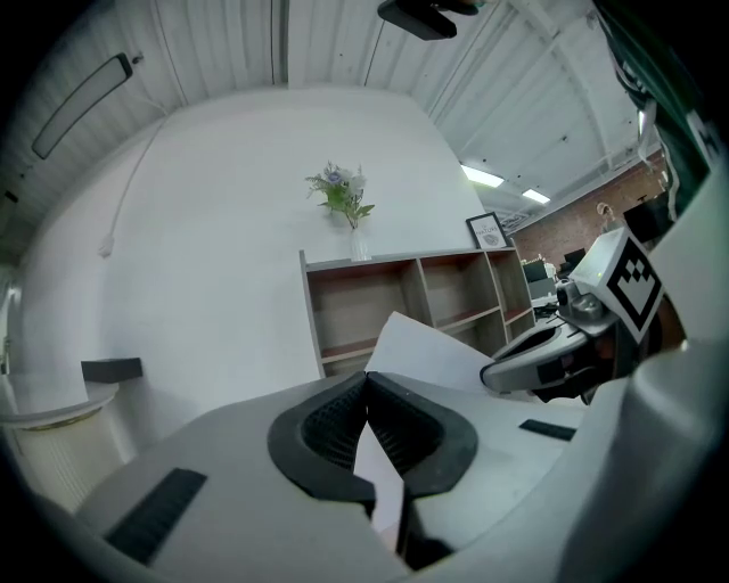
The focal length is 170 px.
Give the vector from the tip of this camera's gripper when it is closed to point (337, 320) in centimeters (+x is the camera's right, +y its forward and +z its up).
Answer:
(-8.4, 37.0, -2.8)

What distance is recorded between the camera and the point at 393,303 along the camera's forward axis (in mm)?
528

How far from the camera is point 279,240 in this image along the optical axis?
1.560 feet

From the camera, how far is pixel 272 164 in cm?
51.1

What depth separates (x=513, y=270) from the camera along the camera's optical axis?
597 millimetres

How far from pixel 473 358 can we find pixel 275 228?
56.9cm

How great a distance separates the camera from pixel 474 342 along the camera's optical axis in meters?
0.578

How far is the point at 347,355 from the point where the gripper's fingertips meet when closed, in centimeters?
27.0

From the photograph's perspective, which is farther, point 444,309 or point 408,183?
point 408,183

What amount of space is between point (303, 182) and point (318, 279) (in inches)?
14.68

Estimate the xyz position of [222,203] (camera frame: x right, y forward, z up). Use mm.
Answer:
(-478, 445, 299)

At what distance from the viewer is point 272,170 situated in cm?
50.8

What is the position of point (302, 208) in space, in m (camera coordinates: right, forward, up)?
(-0.202, 0.510, 0.270)

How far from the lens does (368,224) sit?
0.559 meters

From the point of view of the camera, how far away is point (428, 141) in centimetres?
75.6

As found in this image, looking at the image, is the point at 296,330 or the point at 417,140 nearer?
the point at 296,330

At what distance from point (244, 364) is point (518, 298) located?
3.330 feet

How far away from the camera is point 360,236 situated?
473mm

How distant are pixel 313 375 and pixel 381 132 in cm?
107.6

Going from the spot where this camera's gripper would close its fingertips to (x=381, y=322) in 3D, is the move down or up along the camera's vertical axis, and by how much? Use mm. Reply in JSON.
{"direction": "down", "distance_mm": 40}

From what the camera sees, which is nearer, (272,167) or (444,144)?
(272,167)

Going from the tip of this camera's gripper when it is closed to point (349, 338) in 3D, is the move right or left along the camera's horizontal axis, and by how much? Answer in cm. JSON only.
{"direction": "left", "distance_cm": 5.2}

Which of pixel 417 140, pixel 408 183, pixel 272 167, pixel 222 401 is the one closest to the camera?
pixel 222 401

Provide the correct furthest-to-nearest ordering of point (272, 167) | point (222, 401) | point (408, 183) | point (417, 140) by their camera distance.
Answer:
point (417, 140) → point (408, 183) → point (272, 167) → point (222, 401)

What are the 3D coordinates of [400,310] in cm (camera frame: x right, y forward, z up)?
(11.2, 53.1, -5.8)

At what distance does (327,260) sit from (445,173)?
75.7cm

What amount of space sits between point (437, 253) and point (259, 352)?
22.65 inches
